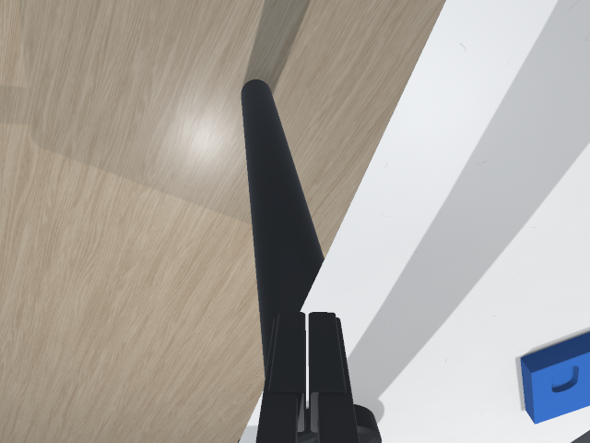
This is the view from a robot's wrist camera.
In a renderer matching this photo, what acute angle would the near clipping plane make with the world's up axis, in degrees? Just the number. 53
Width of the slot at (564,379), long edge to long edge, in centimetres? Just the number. 2
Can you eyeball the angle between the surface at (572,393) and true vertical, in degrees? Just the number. 90
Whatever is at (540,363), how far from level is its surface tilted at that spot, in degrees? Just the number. 89
